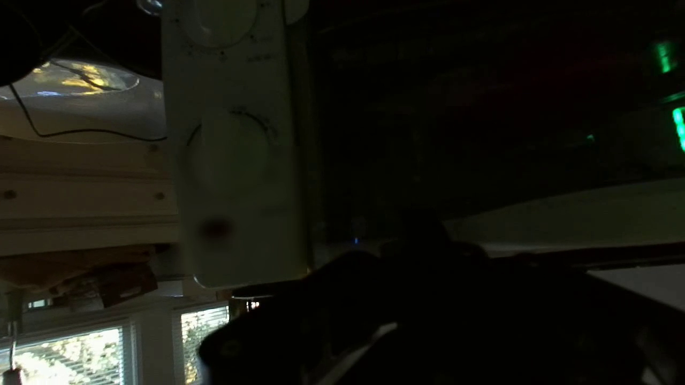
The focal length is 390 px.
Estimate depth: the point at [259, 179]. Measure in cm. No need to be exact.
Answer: 19 cm
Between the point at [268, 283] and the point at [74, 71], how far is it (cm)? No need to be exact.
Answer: 26 cm
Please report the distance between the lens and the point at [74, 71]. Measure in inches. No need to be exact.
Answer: 12 in
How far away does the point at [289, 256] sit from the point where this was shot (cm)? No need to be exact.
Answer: 19 cm
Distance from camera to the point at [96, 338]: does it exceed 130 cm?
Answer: Yep
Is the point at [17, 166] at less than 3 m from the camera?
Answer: Yep
